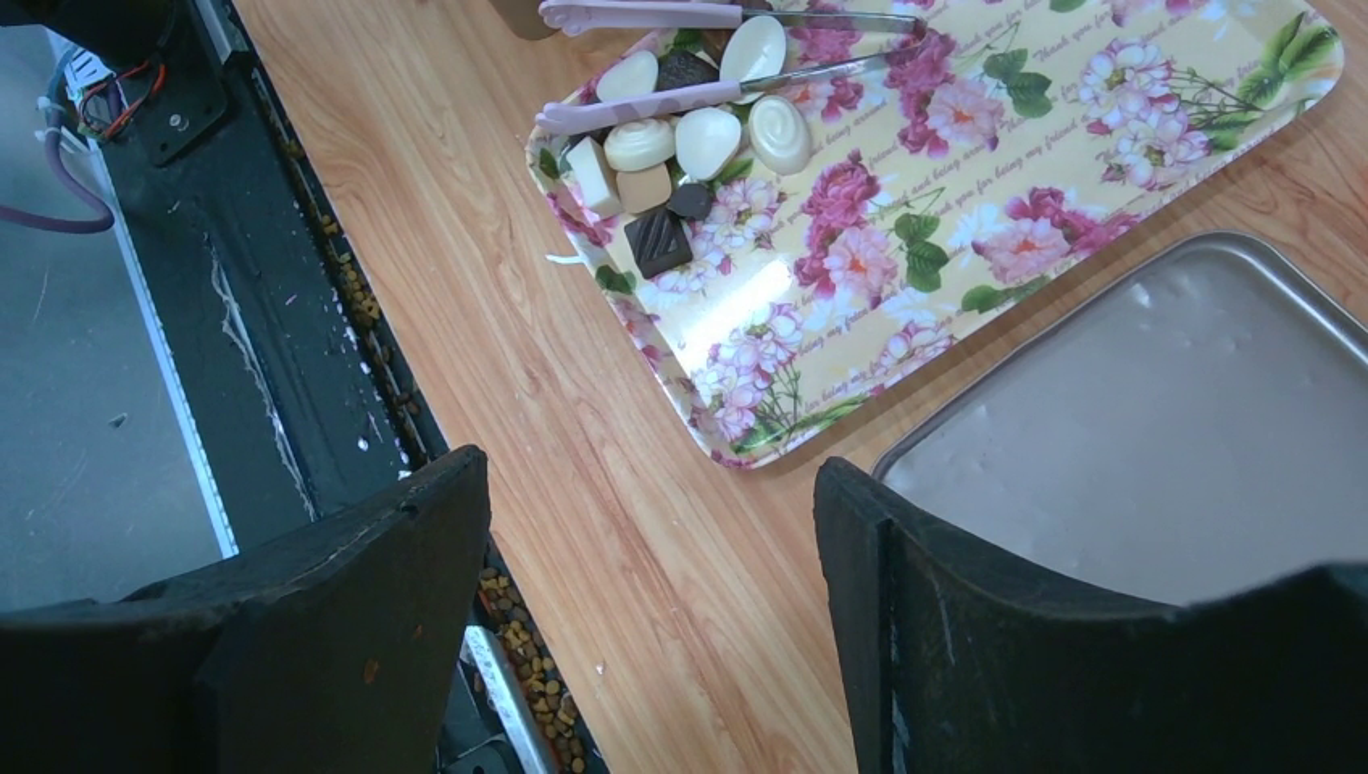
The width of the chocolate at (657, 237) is 2.7 cm.
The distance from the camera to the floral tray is 29.7 cm.
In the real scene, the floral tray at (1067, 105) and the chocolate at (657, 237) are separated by 18.9 cm, point to point.
